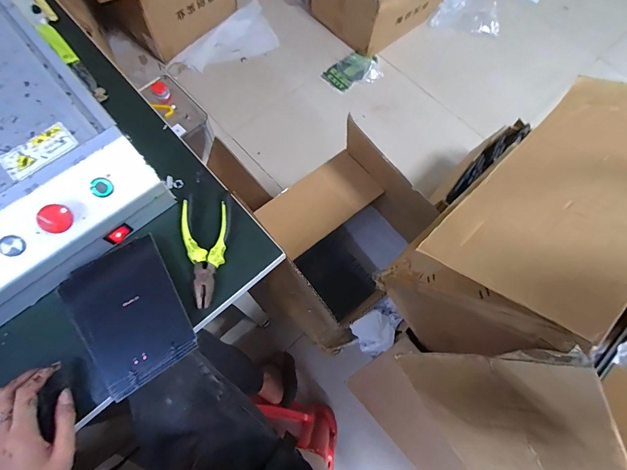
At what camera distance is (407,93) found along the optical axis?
5.374 feet

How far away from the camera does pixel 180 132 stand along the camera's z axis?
1.036 meters

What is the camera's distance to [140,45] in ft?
5.059

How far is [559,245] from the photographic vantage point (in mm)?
351

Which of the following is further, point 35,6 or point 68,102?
point 35,6

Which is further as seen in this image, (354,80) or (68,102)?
(354,80)

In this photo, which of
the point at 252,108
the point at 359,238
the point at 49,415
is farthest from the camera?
the point at 252,108

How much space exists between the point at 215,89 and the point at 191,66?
0.146 m

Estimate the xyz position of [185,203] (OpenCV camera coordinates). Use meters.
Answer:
(-0.167, -0.041, 0.442)

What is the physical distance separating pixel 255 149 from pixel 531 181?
1188 mm

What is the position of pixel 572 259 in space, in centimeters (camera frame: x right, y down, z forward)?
(25.8, 2.5, 33.6)

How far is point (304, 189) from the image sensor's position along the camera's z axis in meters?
0.850

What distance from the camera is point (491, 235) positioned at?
384mm

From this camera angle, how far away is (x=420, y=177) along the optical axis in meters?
1.392

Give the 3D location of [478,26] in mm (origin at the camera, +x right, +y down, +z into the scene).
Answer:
(853, -1079, 1750)

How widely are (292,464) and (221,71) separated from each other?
1585 mm

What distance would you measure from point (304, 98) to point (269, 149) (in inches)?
11.26

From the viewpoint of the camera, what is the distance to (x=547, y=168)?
39.6 centimetres

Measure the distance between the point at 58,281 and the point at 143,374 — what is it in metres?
0.156

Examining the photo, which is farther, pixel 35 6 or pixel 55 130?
pixel 35 6

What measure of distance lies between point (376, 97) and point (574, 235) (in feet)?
4.612

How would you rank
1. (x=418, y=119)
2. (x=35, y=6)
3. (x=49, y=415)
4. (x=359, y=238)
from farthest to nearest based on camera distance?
1. (x=418, y=119)
2. (x=359, y=238)
3. (x=35, y=6)
4. (x=49, y=415)

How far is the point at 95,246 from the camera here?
0.401 metres
